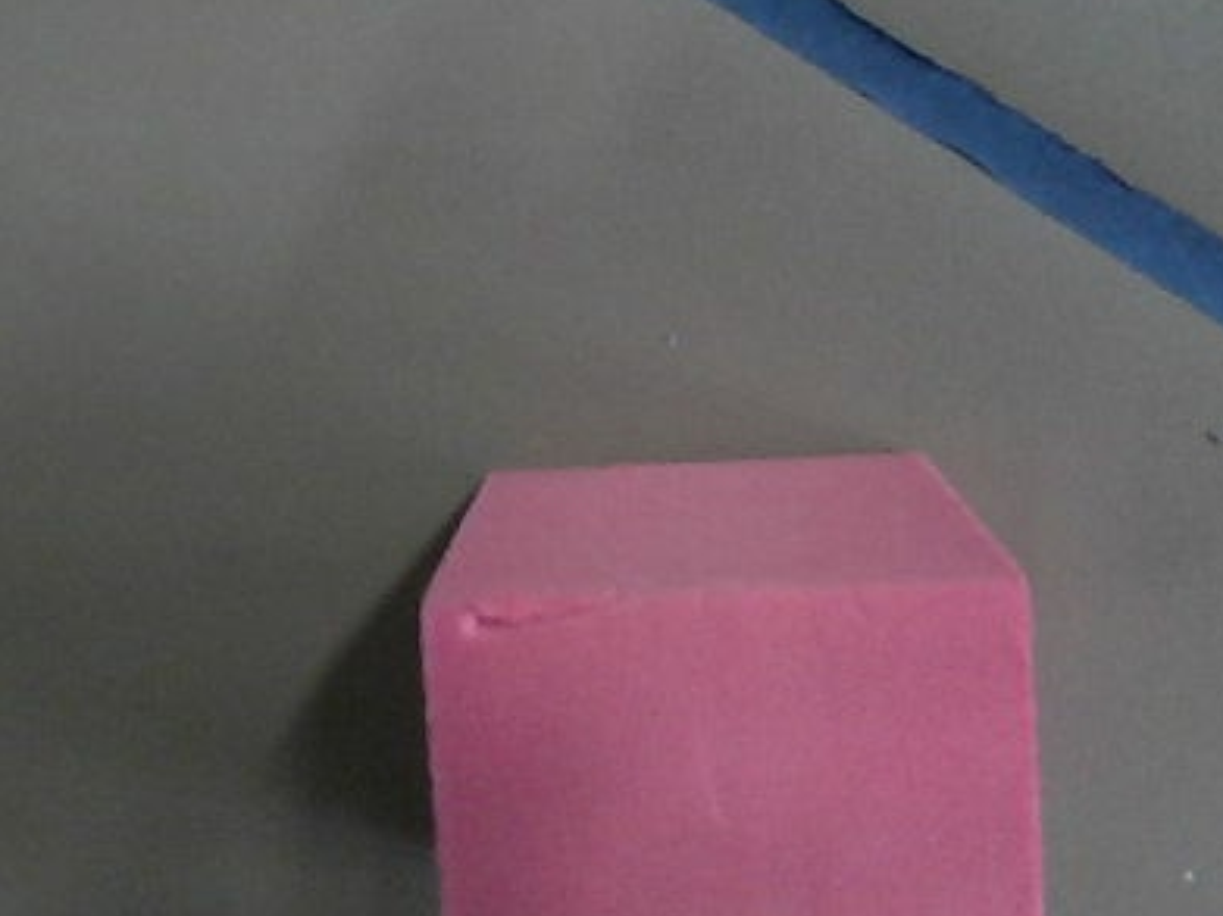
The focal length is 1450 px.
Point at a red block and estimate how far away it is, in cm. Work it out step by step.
Pixel: (730, 751)
Opposite edges: (431, 757), (1037, 731)
Size in the image = √((1037 − 431)² + (757 − 731)²) = 607 px
True size ≈ 6.2 cm
Distance = focal length × true size ÷ size in the image = 1450 × 6.2 ÷ 607 = 14.8 cm
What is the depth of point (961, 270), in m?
0.20
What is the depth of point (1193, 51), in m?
0.20
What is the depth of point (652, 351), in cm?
20.5
